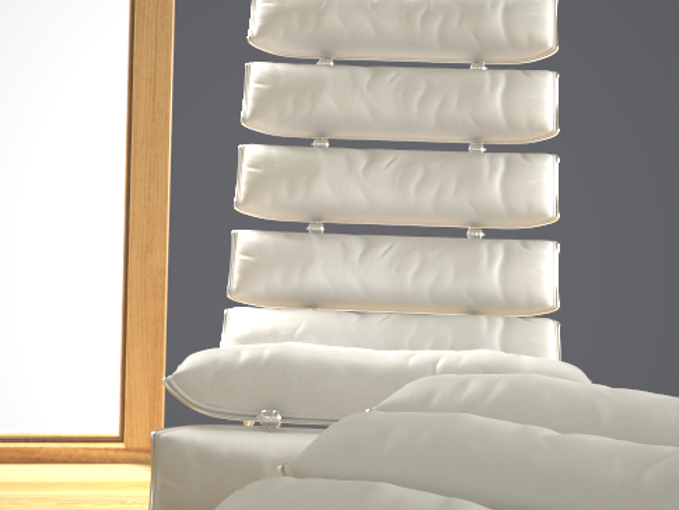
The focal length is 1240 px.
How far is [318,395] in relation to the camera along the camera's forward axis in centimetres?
159

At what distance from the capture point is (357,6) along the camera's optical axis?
2242 mm

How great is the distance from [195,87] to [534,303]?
0.92 m

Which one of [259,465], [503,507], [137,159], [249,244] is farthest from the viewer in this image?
[137,159]

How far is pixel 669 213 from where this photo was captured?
2740 millimetres

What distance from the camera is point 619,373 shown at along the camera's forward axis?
2754 millimetres

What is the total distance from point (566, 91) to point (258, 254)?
93 cm

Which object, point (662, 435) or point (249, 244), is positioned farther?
point (249, 244)

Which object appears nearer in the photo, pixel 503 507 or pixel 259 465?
pixel 503 507

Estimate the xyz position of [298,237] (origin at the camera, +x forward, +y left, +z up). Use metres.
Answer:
(2.13, 0.07, 0.03)

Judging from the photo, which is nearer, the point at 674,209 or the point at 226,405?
the point at 226,405

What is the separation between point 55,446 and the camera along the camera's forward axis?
8.58ft

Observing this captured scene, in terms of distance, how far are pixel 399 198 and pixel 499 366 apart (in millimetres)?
604

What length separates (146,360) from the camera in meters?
2.61

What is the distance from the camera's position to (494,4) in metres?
2.23

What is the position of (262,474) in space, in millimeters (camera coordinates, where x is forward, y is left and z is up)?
(1499, 92, -262)

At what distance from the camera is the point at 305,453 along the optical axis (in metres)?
1.08

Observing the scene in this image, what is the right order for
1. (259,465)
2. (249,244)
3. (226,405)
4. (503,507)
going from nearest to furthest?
(503,507), (259,465), (226,405), (249,244)

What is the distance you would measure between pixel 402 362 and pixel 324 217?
0.63 meters

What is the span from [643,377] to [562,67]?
0.71m

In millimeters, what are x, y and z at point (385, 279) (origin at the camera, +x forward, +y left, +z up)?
(2100, -79, -41)

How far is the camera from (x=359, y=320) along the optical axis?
2059 mm

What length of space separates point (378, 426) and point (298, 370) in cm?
54
